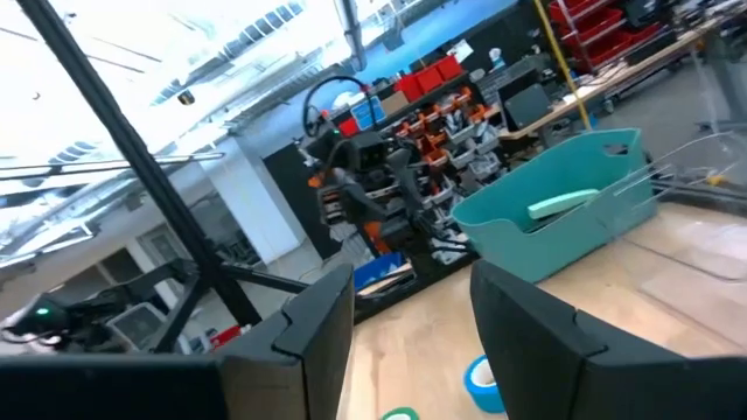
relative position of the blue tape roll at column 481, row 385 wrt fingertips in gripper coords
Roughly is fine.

right 0.10 m; down 0.24 m; forward 0.20 m

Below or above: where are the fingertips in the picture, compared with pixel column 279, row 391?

above

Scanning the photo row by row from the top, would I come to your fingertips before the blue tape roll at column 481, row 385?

yes

